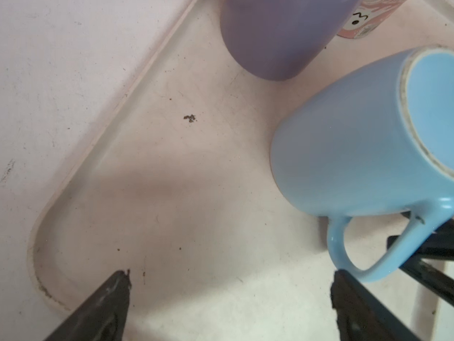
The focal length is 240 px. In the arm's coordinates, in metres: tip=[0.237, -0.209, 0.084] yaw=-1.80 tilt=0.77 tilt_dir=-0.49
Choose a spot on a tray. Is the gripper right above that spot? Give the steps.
Tray: pixel (169, 206)
Going straight down, the gripper lands at: (201, 259)
Gap right in the picture: about -0.023 m
Gap up in the picture: about 0.033 m
Picture right, in the arm's axes = (cos(yaw), sin(yaw)) = (cos(-1.80), sin(-1.80)) = (-0.227, -0.974)
Picture up, in the arm's axes = (-sin(yaw), cos(yaw)) = (0.974, -0.227)
Move = gap right * picture right + gap up * picture up = -0.023 * (-0.227, -0.974) + 0.033 * (0.974, -0.227) = (0.037, 0.015) m
New position = tip + move = (0.237, -0.209) + (0.037, 0.015) = (0.274, -0.194) m
Distance to move = sqrt(0.037^2 + 0.015^2) = 0.040 m
Lined up (within 0.02 m)? 0.040 >= 0.02, so no
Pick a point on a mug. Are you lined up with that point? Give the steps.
Mug: pixel (396, 141)
Going straight down, the gripper lands at: (201, 259)
Gap right in the picture: about 0.063 m
Gap up in the picture: about 0.053 m
Picture right, in the arm's axes = (cos(yaw), sin(yaw)) = (cos(-1.80), sin(-1.80)) = (-0.227, -0.974)
Picture up, in the arm's axes = (-sin(yaw), cos(yaw)) = (0.974, -0.227)
Move = gap right * picture right + gap up * picture up = 0.063 * (-0.227, -0.974) + 0.053 * (0.974, -0.227) = (0.037, -0.073) m
New position = tip + move = (0.237, -0.209) + (0.037, -0.073) = (0.274, -0.282) m
Distance to move = sqrt(0.037^2 + (-0.073)^2) = 0.082 m
Lined up (within 0.02 m)? 0.082 >= 0.02, so no
